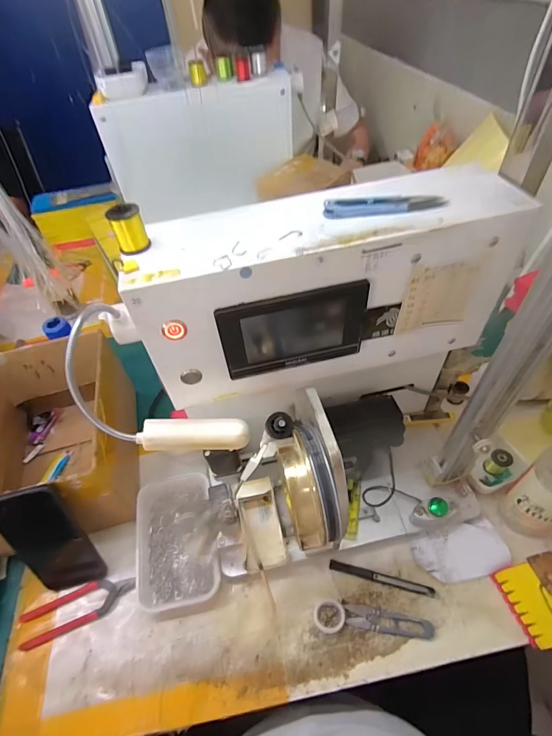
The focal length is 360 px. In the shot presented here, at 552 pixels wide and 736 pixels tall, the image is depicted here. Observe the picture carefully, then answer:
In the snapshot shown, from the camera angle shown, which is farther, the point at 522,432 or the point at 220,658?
the point at 522,432

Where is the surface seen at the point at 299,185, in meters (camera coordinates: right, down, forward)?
(0.040, -0.307, 0.688)

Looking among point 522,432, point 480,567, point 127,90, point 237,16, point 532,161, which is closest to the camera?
point 532,161

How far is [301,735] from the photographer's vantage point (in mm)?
322

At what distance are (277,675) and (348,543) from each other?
0.164 meters

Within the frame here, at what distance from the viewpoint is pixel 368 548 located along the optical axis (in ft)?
1.426

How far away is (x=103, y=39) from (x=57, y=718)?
1.028m

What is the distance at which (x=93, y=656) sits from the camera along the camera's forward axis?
0.371 metres

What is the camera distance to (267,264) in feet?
0.963

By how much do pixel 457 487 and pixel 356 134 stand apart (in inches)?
40.13

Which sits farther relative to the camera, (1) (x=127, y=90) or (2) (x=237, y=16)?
(2) (x=237, y=16)

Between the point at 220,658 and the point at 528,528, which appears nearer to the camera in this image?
the point at 220,658

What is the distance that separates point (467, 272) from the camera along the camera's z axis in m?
0.342

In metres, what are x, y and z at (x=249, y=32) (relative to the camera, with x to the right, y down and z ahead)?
(-0.053, -0.649, 0.824)

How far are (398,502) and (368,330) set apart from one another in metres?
0.242

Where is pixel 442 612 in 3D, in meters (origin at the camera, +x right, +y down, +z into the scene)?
(0.190, 0.282, 0.382)

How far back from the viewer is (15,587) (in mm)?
435

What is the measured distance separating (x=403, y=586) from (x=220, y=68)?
848 mm

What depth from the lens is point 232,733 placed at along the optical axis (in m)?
0.370

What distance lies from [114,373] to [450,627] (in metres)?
0.567

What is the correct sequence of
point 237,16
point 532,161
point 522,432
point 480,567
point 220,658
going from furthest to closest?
point 237,16 → point 522,432 → point 480,567 → point 220,658 → point 532,161

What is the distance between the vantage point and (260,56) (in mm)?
684

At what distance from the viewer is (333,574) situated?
0.416 m
